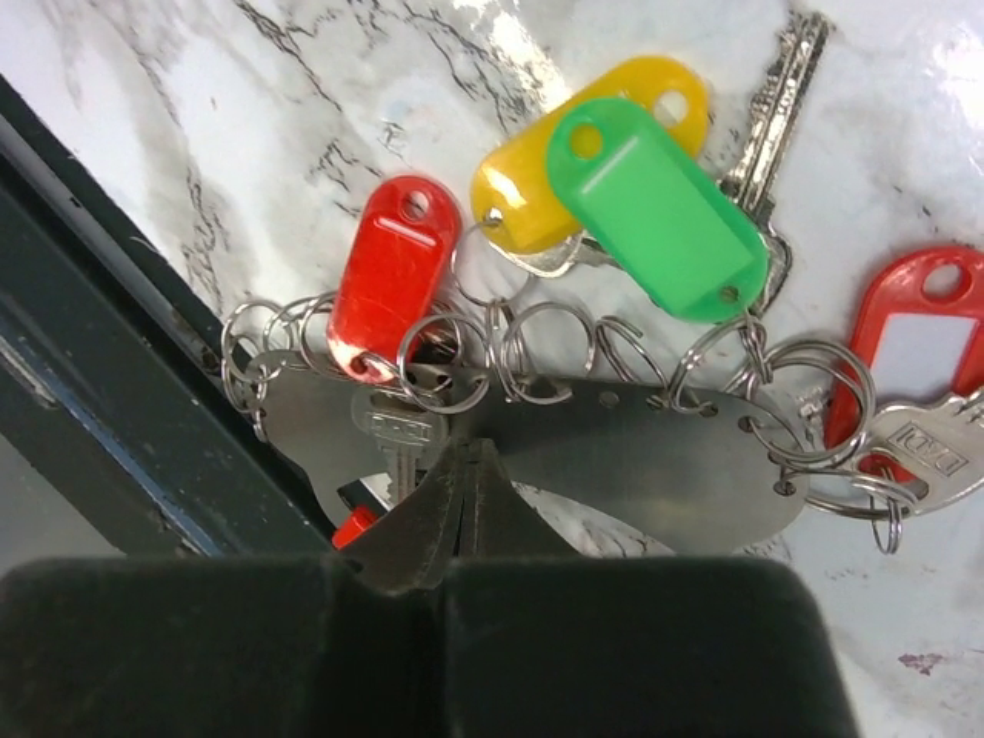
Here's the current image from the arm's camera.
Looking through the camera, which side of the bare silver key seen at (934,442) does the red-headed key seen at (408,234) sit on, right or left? left
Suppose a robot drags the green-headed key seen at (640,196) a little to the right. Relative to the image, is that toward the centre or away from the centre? away from the centre
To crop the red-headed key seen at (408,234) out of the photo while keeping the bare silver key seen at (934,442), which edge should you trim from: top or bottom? top
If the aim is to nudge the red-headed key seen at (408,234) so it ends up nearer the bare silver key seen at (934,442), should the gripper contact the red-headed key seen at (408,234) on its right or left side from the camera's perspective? left
